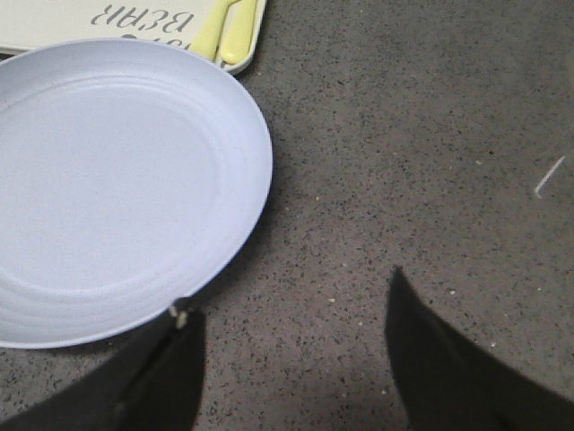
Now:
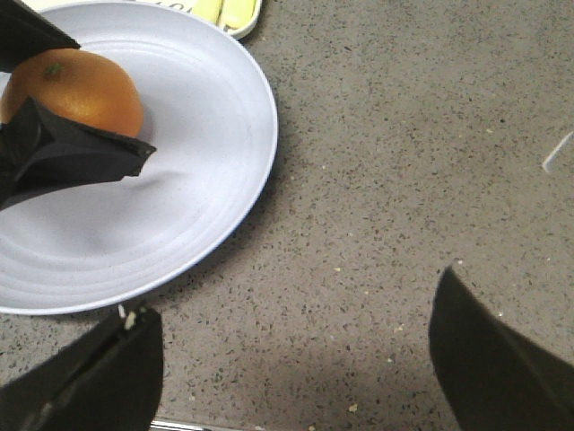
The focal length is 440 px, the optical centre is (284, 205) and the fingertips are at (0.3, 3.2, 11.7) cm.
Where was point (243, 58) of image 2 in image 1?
[239, 94]
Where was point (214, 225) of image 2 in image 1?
[210, 257]
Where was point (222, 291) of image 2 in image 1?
[217, 323]
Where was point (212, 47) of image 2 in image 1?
[208, 82]
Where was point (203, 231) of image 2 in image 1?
[198, 262]
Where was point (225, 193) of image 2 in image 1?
[221, 224]
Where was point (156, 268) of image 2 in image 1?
[152, 300]
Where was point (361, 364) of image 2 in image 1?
[356, 396]
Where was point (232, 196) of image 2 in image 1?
[228, 227]
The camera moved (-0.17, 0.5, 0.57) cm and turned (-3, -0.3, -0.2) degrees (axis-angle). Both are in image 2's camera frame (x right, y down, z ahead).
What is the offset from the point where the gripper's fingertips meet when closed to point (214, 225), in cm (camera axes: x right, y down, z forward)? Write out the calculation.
Same point in image 1: (210, 257)
Lens distortion: small
Without the rotation = (210, 257) rotated by (3, 0.3, 0.2) degrees = (213, 233)
Disparity in y = 233 − 225 = 8 px, too small to triangulate
Depth ≈ 24.9 cm
Right of the camera = (x − centre x) × depth / focal length = (214 − 284) × 24.9 / 440 = -4.0 cm
Down from the camera = (y − centre y) × depth / focal length = (225 − 205) × 24.9 / 440 = 1.1 cm
From the fingertips = (right, down, depth) − fingertips = (-4.0, 1.1, 24.9) − (0.3, 3.2, 11.7) = (-4.3, -2.1, 13.2) cm
Would closing now pinch that exact spot? no
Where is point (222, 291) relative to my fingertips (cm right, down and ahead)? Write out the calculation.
Same point in image 1: (217, 323)
Lens distortion: small
Without the rotation = (217, 323) rotated by (3, 0.3, 0.2) degrees = (220, 298)
Disparity in y = 298 − 291 = 7 px, too small to triangulate
Depth ≈ 24.5 cm
Right of the camera = (x − centre x) × depth / focal length = (222 − 284) × 24.5 / 440 = -3.5 cm
Down from the camera = (y − centre y) × depth / focal length = (291 − 205) × 24.5 / 440 = 4.8 cm
From the fingertips = (right, down, depth) − fingertips = (-3.5, 4.8, 24.5) − (0.3, 3.2, 11.7) = (-3.8, 1.6, 12.8) cm
Would closing now pinch that exact spot? no
